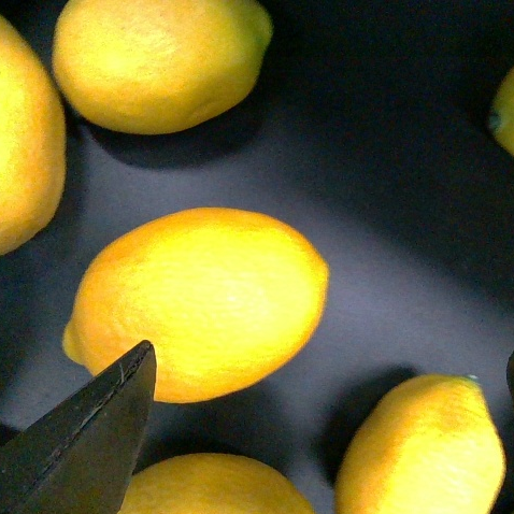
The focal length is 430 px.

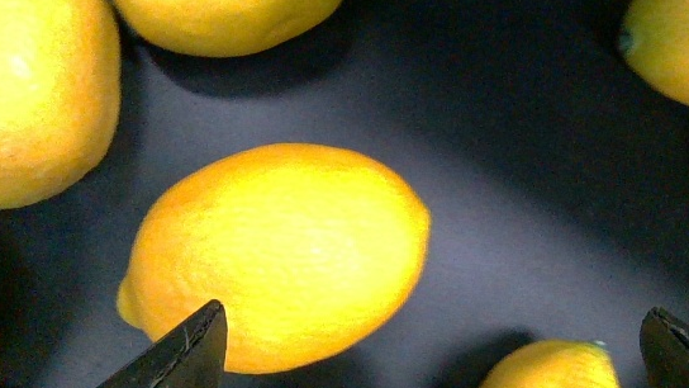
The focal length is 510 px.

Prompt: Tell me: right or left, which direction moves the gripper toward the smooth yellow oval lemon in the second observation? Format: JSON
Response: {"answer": "left"}

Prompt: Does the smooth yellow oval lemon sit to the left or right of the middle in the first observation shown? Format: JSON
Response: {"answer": "left"}

